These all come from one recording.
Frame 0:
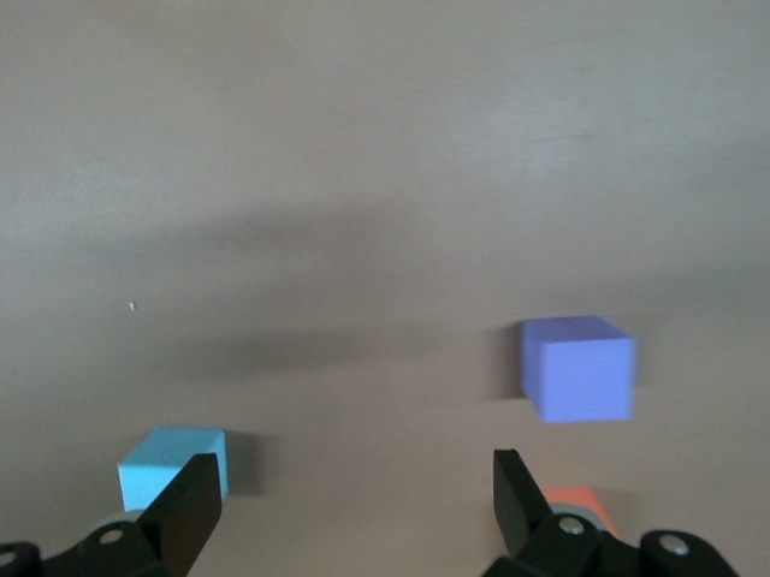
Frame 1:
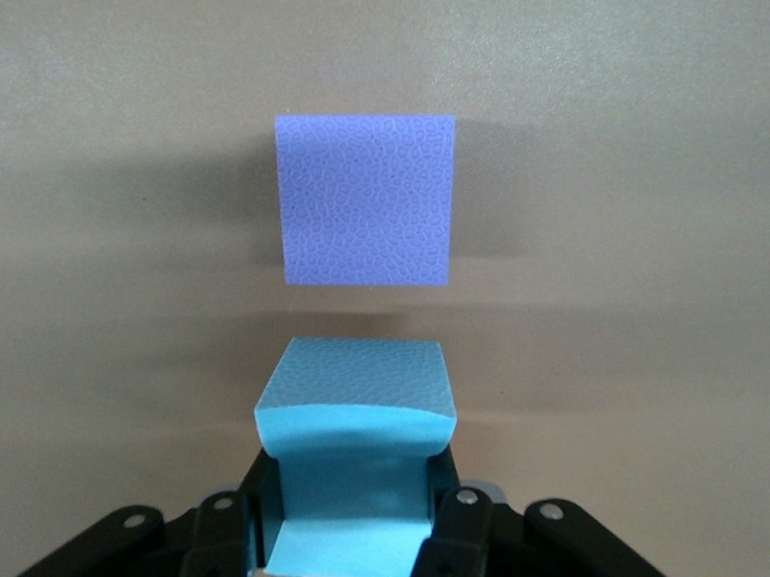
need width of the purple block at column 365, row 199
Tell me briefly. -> The width across the purple block at column 365, row 199 works out to 5.8 cm.
